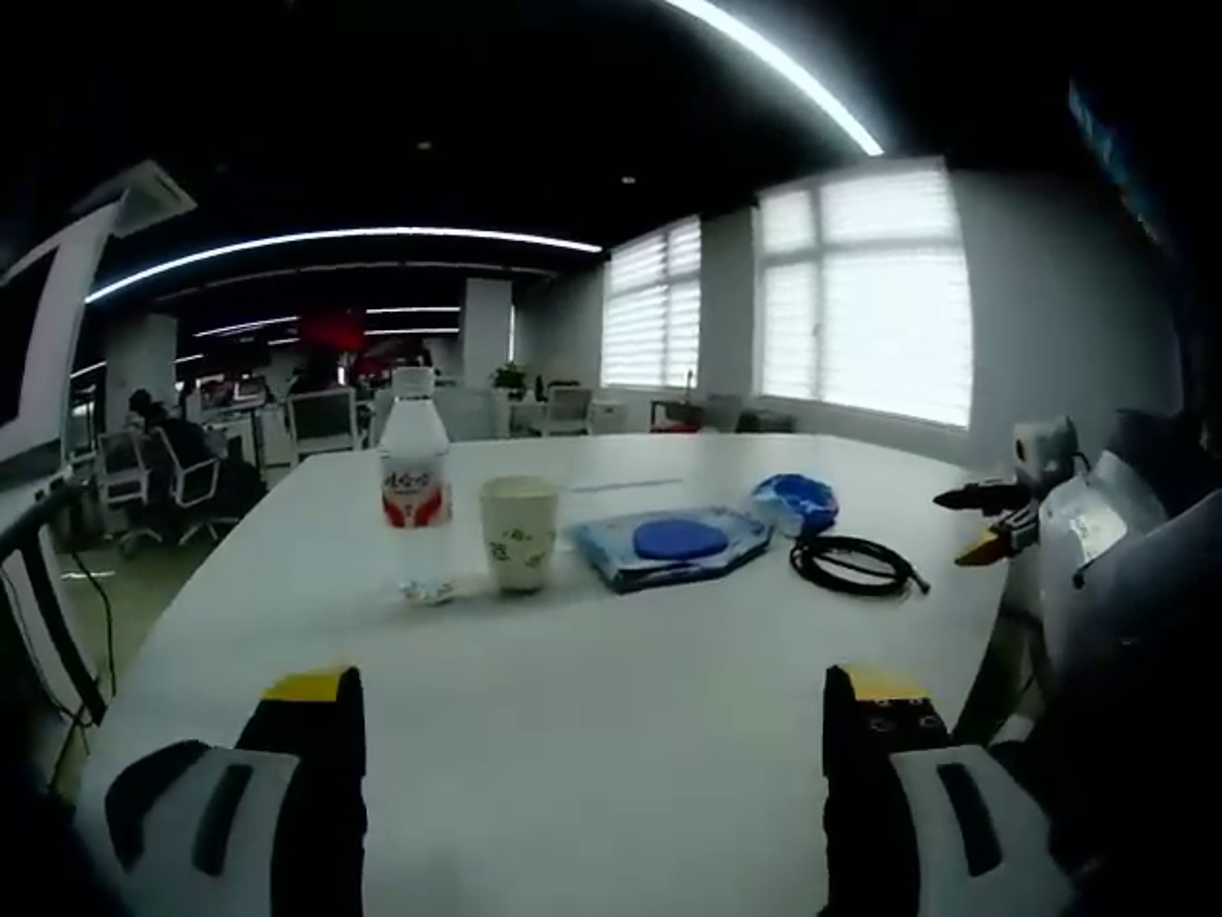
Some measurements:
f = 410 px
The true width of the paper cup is 55mm.
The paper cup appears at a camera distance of 295mm.
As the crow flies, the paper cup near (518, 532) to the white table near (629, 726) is 163mm.
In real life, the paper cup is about 97mm long.
